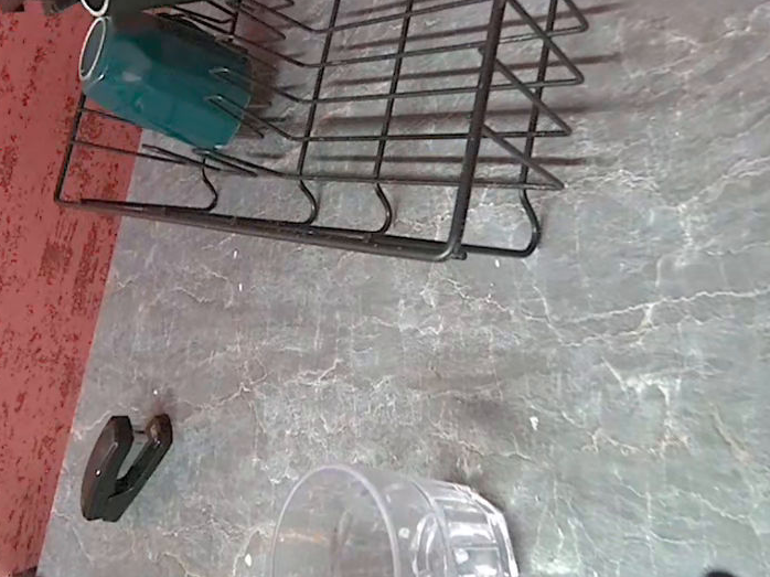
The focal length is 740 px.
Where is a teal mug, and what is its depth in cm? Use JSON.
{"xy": [163, 75], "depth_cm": 54.4}
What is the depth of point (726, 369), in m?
0.304
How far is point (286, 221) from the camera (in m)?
0.525
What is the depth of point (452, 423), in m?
0.402
